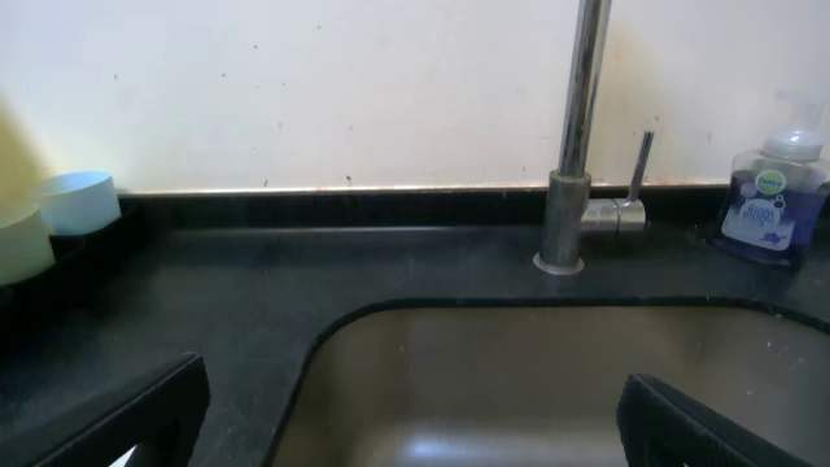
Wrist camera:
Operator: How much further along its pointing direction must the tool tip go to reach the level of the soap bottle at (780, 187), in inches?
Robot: 11.5 inches.
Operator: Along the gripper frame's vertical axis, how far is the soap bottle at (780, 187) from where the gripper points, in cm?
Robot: Down: 6.3 centimeters.
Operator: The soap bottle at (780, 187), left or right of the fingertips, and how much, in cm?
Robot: Right: 32.4 centimeters.
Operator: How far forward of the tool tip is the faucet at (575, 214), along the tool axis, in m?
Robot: 0.269 meters.
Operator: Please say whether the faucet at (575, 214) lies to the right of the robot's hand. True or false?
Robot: True.
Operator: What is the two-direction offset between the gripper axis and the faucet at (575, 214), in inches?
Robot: Right: 5.4 inches; down: 3.2 inches.
